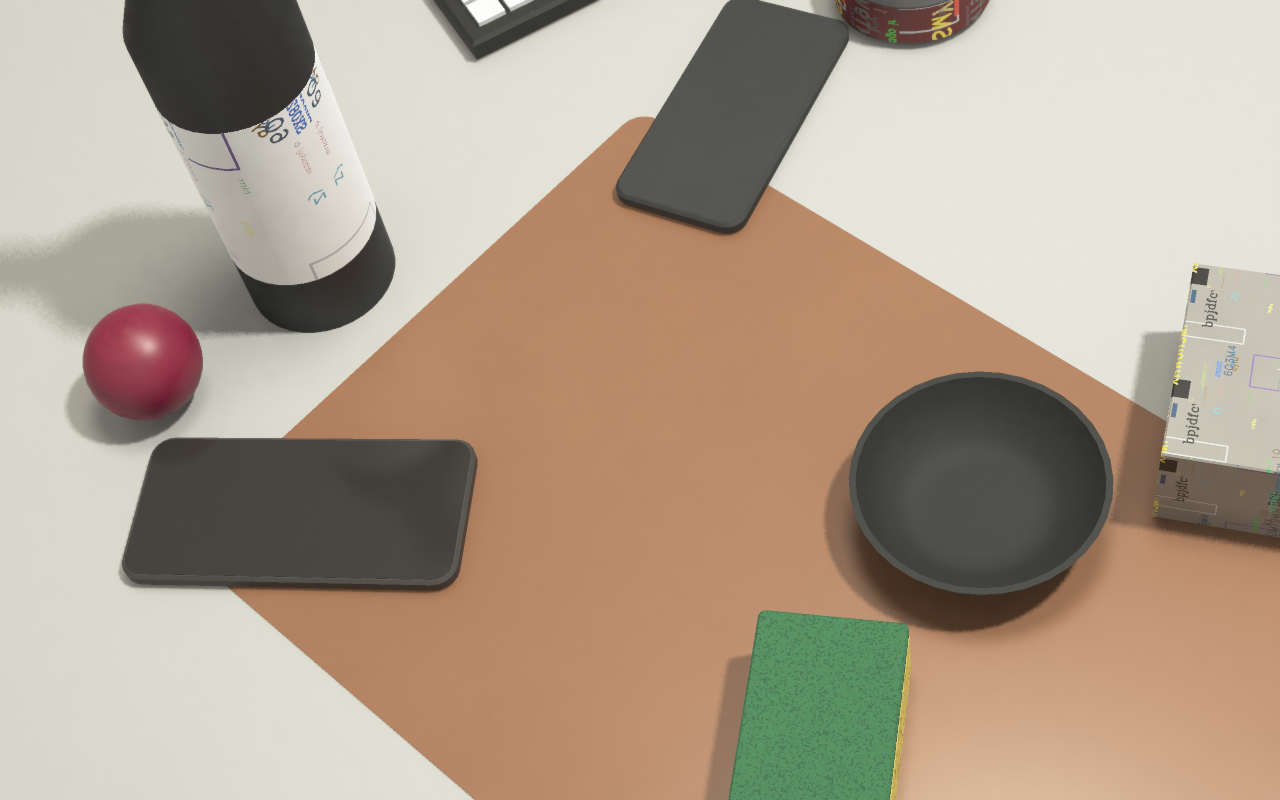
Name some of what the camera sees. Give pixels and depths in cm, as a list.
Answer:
- ball (142,362): 93.0 cm
- bowl (981,483): 88.2 cm

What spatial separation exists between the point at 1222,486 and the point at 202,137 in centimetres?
46.5

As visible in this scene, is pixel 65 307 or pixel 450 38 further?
pixel 450 38

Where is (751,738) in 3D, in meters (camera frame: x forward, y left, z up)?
(0.792, -0.045, -0.136)

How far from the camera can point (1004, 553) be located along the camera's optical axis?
86.1 cm

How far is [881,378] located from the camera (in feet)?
3.04

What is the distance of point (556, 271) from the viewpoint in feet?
3.24

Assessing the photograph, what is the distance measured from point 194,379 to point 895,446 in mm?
337

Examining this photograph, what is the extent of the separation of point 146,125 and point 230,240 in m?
0.18

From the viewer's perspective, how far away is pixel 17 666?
904 mm

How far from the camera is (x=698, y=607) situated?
2.860 feet

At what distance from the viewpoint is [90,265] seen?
103.5 cm

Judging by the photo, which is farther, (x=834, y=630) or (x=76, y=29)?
(x=76, y=29)

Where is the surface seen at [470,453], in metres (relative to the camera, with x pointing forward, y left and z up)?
(0.924, 0.079, -0.025)

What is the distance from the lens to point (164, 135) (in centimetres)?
108.1

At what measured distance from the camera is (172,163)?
1.07m

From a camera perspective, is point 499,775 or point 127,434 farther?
point 127,434

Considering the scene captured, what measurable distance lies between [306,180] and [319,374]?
0.11 m
